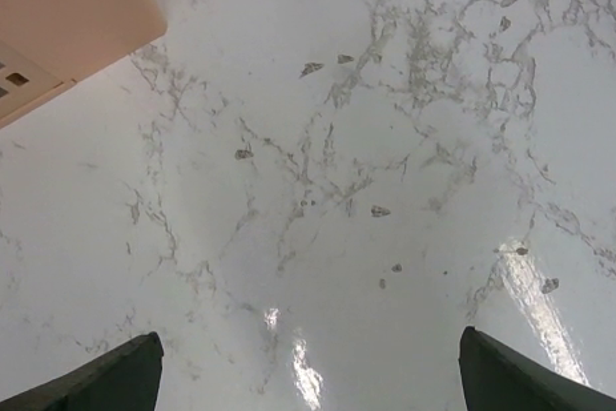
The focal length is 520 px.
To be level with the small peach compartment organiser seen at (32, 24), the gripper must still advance 17.1 cm.
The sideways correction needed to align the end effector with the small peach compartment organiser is 13.3 cm left.
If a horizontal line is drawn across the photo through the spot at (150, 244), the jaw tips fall below it.
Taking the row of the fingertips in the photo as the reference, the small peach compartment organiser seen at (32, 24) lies above it.
